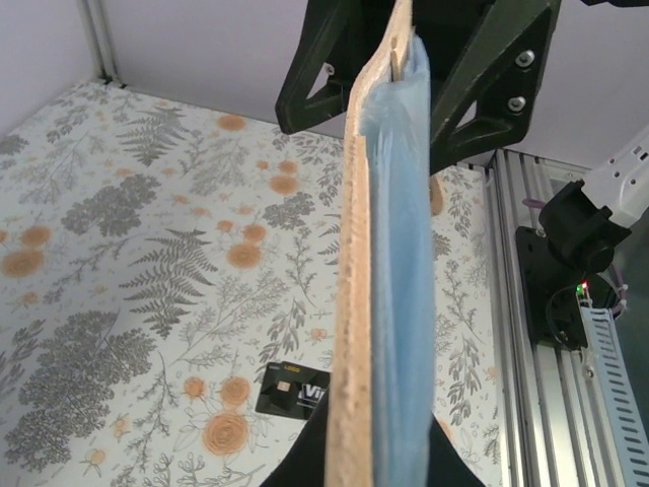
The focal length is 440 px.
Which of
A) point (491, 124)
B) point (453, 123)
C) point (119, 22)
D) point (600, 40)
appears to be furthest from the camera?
point (119, 22)

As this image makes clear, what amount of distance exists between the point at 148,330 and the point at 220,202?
0.21 m

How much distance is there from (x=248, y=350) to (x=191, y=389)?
6.6cm

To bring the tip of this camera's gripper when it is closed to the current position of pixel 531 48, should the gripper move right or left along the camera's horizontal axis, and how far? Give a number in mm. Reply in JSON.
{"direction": "right", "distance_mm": 69}

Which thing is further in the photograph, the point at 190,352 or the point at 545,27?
the point at 190,352

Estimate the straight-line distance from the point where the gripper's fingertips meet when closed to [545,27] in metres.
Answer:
0.15

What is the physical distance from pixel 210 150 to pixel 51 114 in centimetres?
25.0

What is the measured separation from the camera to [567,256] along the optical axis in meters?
0.47

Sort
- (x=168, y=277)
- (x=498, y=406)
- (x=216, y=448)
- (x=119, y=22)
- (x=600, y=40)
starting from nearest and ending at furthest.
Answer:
(x=216, y=448) < (x=498, y=406) < (x=168, y=277) < (x=600, y=40) < (x=119, y=22)

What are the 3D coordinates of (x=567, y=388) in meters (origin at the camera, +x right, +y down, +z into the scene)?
(0.273, 0.163, 0.469)

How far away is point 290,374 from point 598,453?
326 mm

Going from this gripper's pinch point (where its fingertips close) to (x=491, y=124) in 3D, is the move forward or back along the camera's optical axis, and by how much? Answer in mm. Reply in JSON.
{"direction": "forward", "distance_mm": 94}

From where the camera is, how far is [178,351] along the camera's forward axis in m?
0.46

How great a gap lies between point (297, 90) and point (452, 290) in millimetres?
424

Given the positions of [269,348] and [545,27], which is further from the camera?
[269,348]

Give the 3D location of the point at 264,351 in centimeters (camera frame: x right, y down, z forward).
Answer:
(-6.2, 11.3, 47.0)

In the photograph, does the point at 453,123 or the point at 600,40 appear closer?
the point at 453,123

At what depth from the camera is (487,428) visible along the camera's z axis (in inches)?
17.06

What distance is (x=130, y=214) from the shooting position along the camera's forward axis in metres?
0.58

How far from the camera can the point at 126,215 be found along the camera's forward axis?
0.58 m

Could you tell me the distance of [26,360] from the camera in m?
0.44

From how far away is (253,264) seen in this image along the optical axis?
0.55m

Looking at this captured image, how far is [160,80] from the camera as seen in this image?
831 millimetres

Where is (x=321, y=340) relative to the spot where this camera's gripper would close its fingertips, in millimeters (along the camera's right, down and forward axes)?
(-13, 72, 391)

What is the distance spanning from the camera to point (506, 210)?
661 millimetres

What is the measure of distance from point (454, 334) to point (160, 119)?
0.56 metres

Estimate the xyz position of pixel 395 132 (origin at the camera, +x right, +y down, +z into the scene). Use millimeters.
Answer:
(15, -24, 93)
